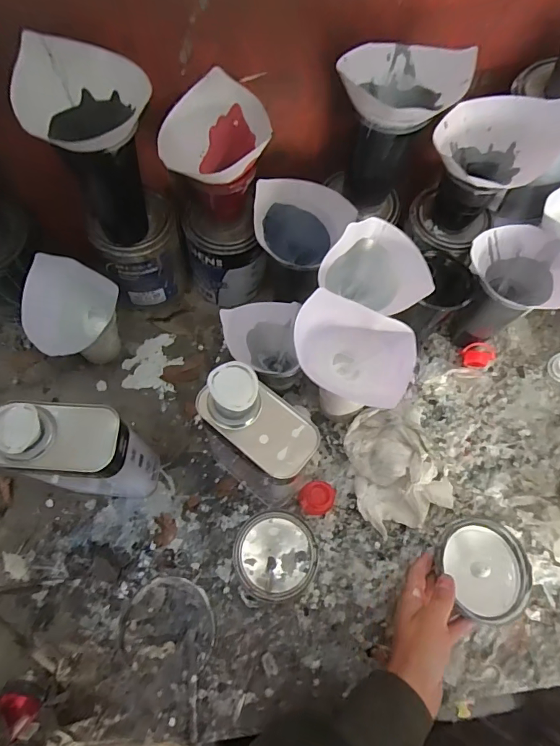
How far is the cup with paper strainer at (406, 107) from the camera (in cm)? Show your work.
Endpoints: (367, 42), (366, 214)
Actual span ≈ 18.8 cm
Span in pixels = √((367 − 366)² + (214 − 42)²) = 172 px
Focal length ≈ 440 px
Distance from the camera = focal length × actual span / span in pixels = 440 × 18.8 / 172 = 48.1 cm
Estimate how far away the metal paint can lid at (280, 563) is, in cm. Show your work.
Endpoints: (276, 511), (276, 603)
Actual span ≈ 10.9 cm
Span in pixels = 603 − 511 = 92 px
Distance from the camera = focal length × actual span / span in pixels = 440 × 10.9 / 92 = 52.1 cm
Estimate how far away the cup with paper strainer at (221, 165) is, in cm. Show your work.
Endpoints: (238, 82), (202, 238)
Actual span ≈ 18.0 cm
Span in pixels = √((238 − 202)² + (238 − 82)²) = 160 px
Distance from the camera = focal length × actual span / span in pixels = 440 × 18.0 / 160 = 49.5 cm
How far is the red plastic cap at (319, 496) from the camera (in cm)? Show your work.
Endpoints: (297, 498), (335, 498)
Actual span ≈ 4.7 cm
Span in pixels = 335 − 297 = 38 px
Distance from the camera = focal length × actual span / span in pixels = 440 × 4.7 / 38 = 54.4 cm
